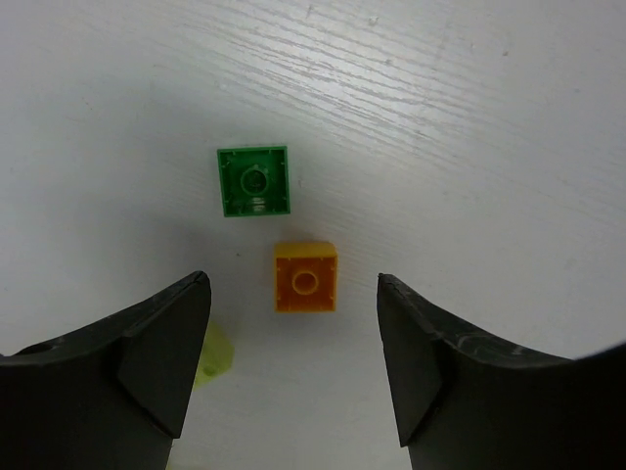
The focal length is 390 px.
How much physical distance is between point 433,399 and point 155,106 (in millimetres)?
175

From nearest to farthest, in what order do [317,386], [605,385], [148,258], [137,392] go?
1. [605,385]
2. [137,392]
3. [148,258]
4. [317,386]

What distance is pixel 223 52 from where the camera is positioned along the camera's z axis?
0.590ft

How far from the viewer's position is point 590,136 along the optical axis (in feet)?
0.658

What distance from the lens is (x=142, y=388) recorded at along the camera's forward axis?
0.294 ft

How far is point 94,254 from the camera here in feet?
0.678

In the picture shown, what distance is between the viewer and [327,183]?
0.661ft

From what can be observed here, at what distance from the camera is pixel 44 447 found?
6.1cm

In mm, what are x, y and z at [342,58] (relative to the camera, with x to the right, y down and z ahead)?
(18, -86, 183)

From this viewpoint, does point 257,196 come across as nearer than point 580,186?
Yes

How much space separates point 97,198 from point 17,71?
66 mm

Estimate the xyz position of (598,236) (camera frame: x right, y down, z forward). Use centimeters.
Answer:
(16.8, -0.1, 21.9)

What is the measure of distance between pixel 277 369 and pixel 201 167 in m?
0.128

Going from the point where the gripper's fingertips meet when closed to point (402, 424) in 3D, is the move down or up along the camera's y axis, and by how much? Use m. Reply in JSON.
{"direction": "down", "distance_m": 0.036}

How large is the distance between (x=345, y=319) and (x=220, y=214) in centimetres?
9.4

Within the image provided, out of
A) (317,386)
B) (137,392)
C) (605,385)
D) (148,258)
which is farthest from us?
(317,386)

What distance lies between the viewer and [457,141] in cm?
19.8

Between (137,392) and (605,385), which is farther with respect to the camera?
(137,392)

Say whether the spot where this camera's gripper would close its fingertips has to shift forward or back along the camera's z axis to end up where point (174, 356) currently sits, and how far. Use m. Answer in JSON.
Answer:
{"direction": "back", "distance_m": 0.038}

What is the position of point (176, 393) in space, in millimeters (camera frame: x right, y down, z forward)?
(-38, 46, 113)

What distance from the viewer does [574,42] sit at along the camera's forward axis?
0.611 feet

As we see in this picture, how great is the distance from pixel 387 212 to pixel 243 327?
0.347 ft

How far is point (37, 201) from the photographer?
0.197m

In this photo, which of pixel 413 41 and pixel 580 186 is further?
pixel 580 186

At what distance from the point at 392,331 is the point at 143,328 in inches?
2.84

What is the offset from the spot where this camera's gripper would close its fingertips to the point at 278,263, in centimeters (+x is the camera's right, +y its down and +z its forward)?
(-0.8, -0.4, 4.2)

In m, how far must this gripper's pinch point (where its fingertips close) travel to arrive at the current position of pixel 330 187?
0.071
